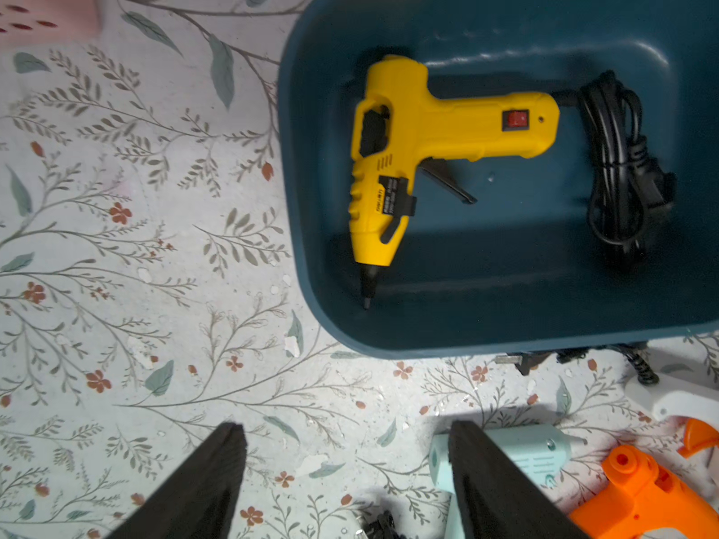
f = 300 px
The segment joining the surface at x=694, y=245 and the surface at x=281, y=465 has a length of 311 mm.
The estimated depth of the surface at x=694, y=245 from the camera is 177 mm.
From the surface at x=9, y=359 to the surface at x=45, y=334 it is 39 mm.
The range from the camera to the surface at x=706, y=110 is 167 mm.
